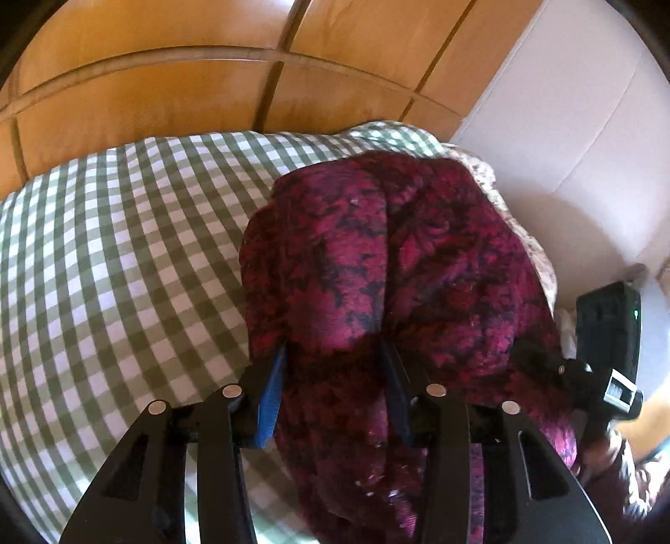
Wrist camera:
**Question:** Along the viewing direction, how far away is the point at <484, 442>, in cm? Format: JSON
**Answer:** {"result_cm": 6.1}

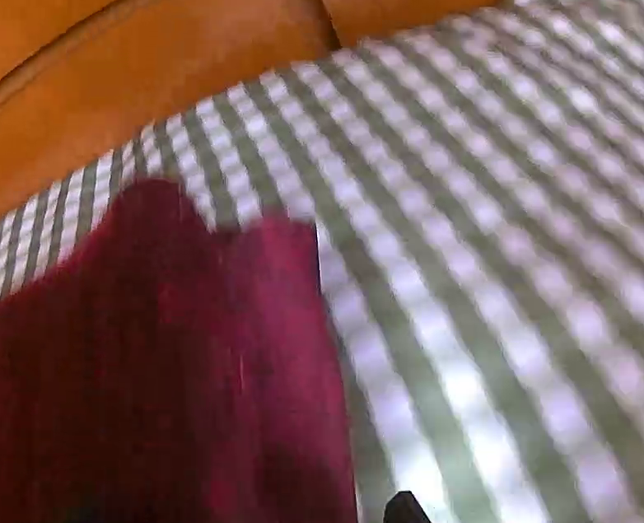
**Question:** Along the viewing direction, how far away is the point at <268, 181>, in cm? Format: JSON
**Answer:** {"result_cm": 33.7}

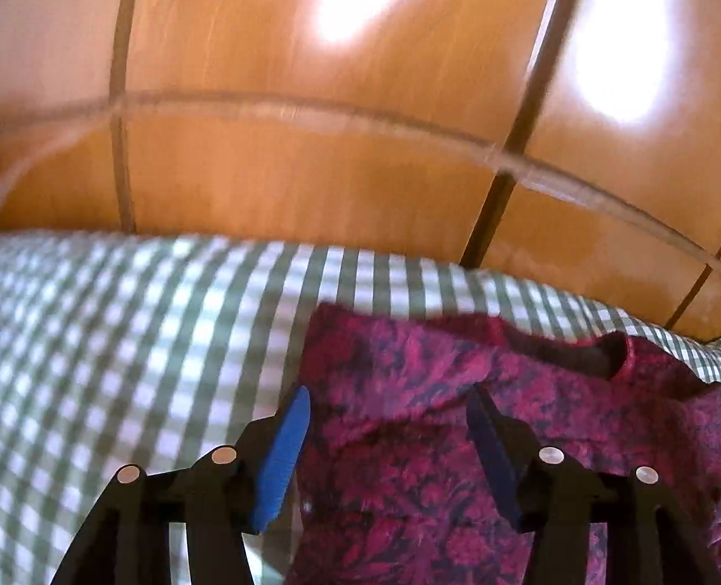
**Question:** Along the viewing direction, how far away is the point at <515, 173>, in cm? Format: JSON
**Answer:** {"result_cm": 29.7}

